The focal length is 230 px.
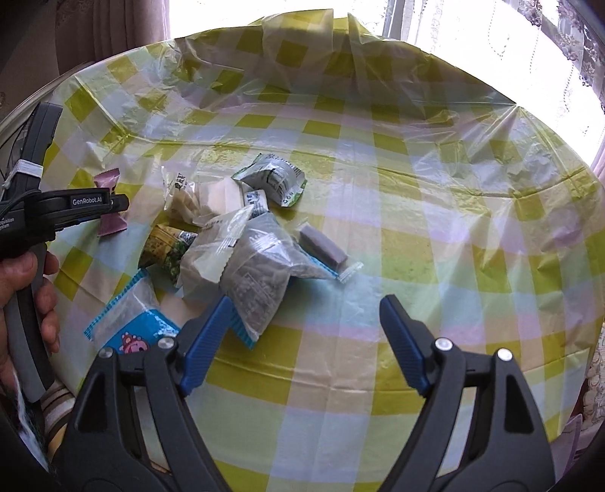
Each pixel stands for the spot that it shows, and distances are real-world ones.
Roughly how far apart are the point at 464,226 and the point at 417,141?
189 mm

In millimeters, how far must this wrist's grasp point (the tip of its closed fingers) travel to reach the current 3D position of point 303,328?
38

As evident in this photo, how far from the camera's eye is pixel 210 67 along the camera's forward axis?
366 mm

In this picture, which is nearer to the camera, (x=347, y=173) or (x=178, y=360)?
(x=178, y=360)

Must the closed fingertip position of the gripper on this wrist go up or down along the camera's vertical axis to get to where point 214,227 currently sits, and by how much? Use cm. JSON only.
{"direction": "up", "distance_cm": 4.2}

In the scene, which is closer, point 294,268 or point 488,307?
point 294,268

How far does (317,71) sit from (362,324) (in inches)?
17.91

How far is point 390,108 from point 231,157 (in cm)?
32.9

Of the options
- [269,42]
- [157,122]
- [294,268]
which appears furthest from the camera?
[269,42]

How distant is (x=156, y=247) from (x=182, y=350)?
0.373 feet

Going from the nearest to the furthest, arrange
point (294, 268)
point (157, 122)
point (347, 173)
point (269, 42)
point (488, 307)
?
point (294, 268)
point (488, 307)
point (347, 173)
point (157, 122)
point (269, 42)

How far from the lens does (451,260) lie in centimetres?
20.0

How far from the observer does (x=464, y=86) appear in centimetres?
32.3

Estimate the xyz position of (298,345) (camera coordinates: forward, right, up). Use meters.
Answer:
(0.146, -0.005, -0.075)

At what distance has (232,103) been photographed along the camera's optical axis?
0.38 m

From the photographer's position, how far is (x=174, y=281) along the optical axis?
6.33 inches

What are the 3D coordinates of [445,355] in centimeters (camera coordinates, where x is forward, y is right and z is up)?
(6.3, 4.9, -4.2)

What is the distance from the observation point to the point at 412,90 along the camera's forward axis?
1.186 feet

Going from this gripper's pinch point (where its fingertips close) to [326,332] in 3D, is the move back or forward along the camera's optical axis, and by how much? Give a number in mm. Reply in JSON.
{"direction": "forward", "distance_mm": 25}

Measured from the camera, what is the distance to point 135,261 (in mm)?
172

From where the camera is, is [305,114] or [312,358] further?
[305,114]

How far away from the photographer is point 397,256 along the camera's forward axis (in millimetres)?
199

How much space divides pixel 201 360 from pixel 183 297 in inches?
4.17

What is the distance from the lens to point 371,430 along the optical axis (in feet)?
0.36

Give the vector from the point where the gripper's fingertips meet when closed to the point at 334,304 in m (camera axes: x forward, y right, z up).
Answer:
(0.038, 0.020, -0.015)

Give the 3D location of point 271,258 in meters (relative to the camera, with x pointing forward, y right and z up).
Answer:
(0.138, -0.021, -0.013)

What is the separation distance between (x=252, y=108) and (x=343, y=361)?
42.0 cm
